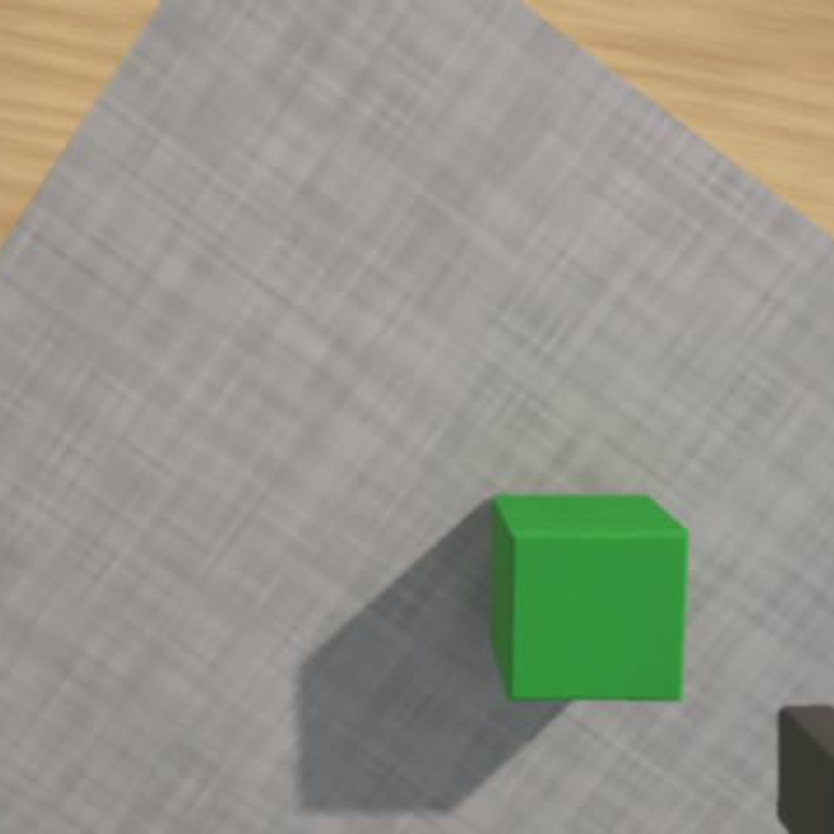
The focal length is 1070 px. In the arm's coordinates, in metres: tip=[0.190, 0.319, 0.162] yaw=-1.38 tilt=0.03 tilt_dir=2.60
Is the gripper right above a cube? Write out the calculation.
Cube: pixel (588, 596)
Spot straight below the gripper: (379, 545)
Error right in the picture ≈ 0.038 m
Error up in the picture ≈ -0.002 m
Picture right, in the arm's axes = (cos(yaw), sin(yaw)) = (cos(-1.38), sin(-1.38)) = (0.190, -0.982)
Picture up, in the arm's axes = (-sin(yaw), cos(yaw)) = (0.982, 0.190)
Move = error right × picture right + error up × picture up = 0.038 × (0.190, -0.982) + (-0.002) × (0.982, 0.190) = (0.005, -0.038) m
Target = tip + move = (0.190, 0.319) + (0.005, -0.038) = (0.195, 0.281) m
Length of the move = √(0.005² + (-0.038)²) = 0.038 m
Lined up (within 0.02 m)? 0.038 ≥ 0.02, so no
